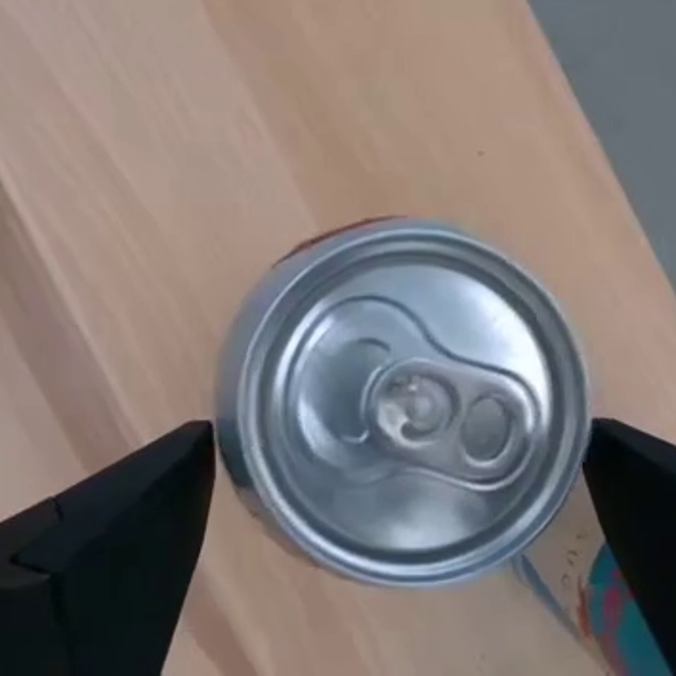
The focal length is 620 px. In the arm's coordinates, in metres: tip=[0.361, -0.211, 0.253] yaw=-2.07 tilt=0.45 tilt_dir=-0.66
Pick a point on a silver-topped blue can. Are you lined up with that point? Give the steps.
Silver-topped blue can: pixel (400, 426)
Where the gripper would land: (409, 442)
Error right in the picture ≈ -0.004 m
Error up in the picture ≈ 0.003 m
Picture right, in the arm's axes = (cos(yaw), sin(yaw)) = (cos(-2.07), sin(-2.07)) = (-0.479, -0.878)
Picture up, in the arm's axes = (-sin(yaw), cos(yaw)) = (0.878, -0.479)
Move = error right · picture right + error up · picture up = -0.004 · (-0.479, -0.878) + 0.003 · (0.878, -0.479) = (0.005, 0.002) m
Goal = tip + move = (0.361, -0.211) + (0.005, 0.002) = (0.366, -0.209) m
Distance to move = √(0.005² + 0.002²) = 0.005 m
Lined up (within 0.02 m)? 0.005 < 0.02, so yes
